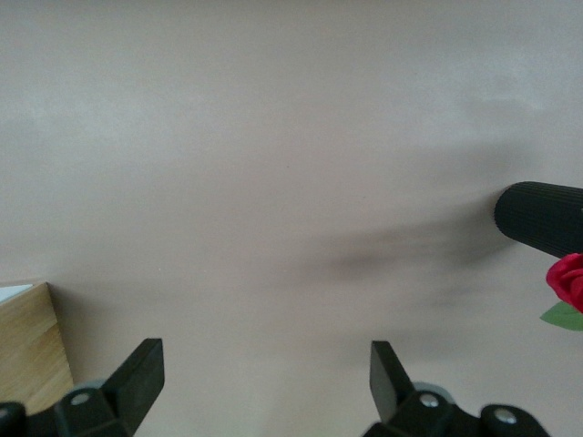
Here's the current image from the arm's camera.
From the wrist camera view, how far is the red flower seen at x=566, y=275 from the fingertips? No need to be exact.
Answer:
0.24 meters in a straight line.
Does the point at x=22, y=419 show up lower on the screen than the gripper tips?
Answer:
Yes.
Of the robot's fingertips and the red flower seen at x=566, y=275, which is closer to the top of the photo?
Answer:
The red flower seen at x=566, y=275 is closer to the top edge than the robot's fingertips.
